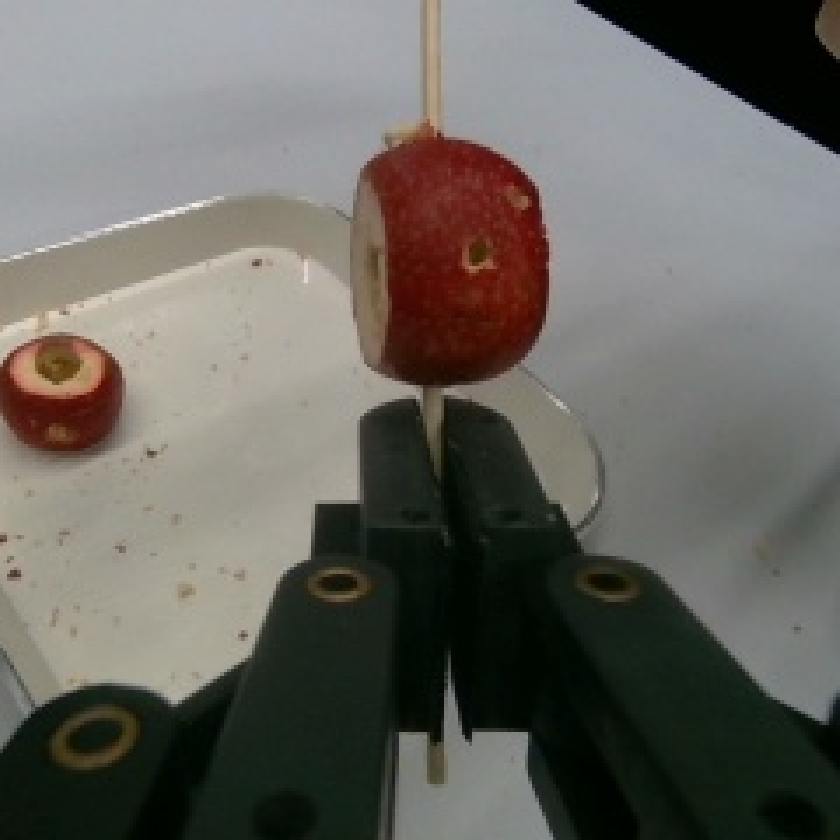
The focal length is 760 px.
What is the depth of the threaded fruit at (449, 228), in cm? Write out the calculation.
True size ≈ 2.5 cm
Edges: (449, 138), (449, 383)
Size in pixels = 383 − 138 = 245 px
Distance = focal length × true size ÷ size in pixels = 760 × 2.5 ÷ 245 = 7.8 cm
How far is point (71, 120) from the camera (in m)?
0.289
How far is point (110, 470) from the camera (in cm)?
18.6
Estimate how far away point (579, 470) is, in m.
0.203
